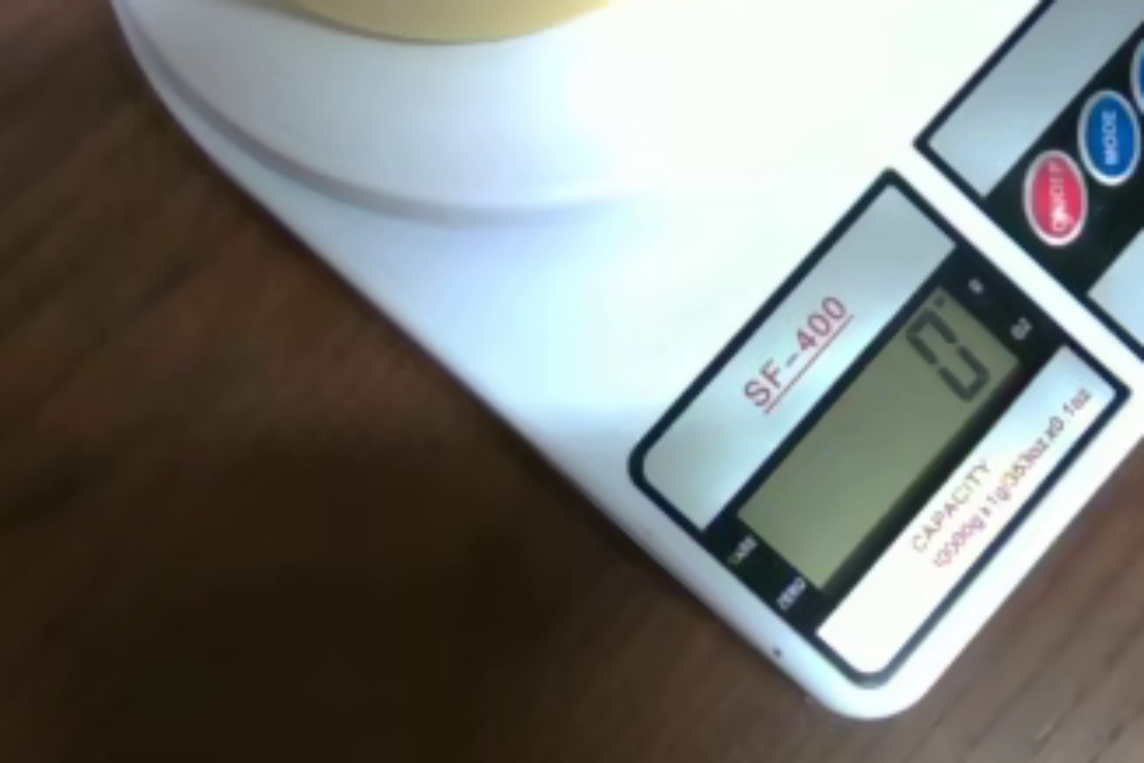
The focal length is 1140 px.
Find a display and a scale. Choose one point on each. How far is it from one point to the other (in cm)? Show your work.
Display: pixel (925, 390), depth ≈ 18.7 cm
Scale: pixel (830, 229), depth ≈ 18.8 cm
Gap in the image plane ≈ 3.1 cm
Depth gap = 18.8 − 18.7 = 0.1 cm
Distance = √(gap in the image plane² + depth gap²) = √(3.1² + 0.1²) = 3.1 cm
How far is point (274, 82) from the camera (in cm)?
17.4
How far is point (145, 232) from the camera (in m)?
0.211
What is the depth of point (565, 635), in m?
0.200
